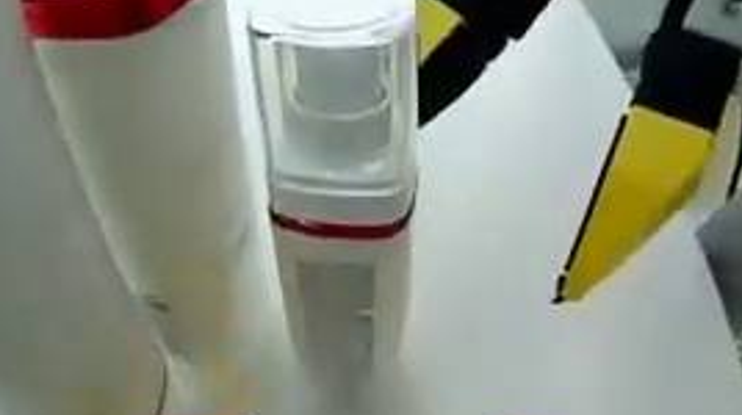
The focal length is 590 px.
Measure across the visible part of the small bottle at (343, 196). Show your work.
True span ≈ 2.7 cm
Endpoints: (270, 201), (414, 193)
Span in the image = √((414 − 270)² + (201 − 193)²) = 144 px
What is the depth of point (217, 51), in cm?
12.1
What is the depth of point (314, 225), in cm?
11.2
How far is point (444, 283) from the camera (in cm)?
20.4
